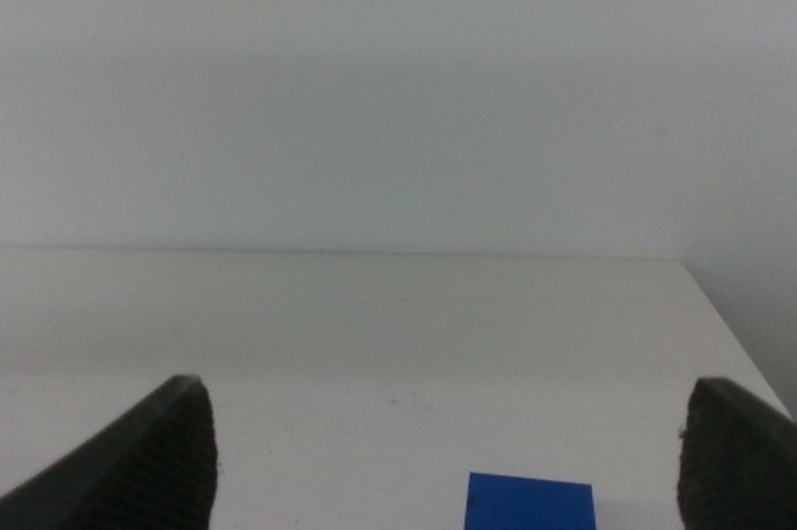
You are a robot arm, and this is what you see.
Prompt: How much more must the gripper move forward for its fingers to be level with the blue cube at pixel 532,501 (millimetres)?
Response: 167 mm.

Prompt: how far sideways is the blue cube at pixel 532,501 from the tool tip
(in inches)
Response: Right 1.8 in.

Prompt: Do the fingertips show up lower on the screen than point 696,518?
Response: No.

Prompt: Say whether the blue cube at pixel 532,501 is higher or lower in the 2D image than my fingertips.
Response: Lower.

